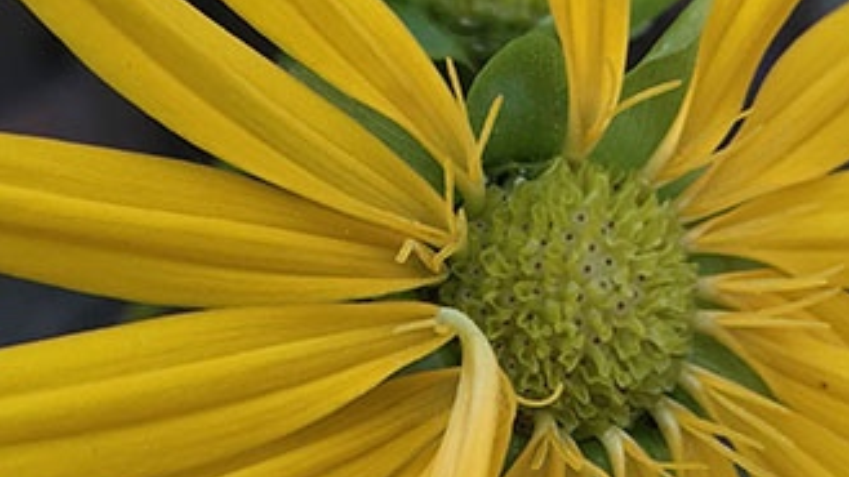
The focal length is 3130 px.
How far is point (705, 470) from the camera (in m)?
0.20
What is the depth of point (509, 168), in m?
0.20
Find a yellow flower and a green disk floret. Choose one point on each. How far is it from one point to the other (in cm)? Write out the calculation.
Yellow flower: pixel (489, 385), depth ≈ 17.9 cm
Green disk floret: pixel (579, 292), depth ≈ 19.5 cm
Difference in the image plane ≈ 0.9 cm
Depth difference = 19.5 - 17.9 = 1.6 cm
Total distance = √(difference in the image plane² + depth difference²) = √(0.9² + 1.6²) = 1.8 cm
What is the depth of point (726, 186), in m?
0.20
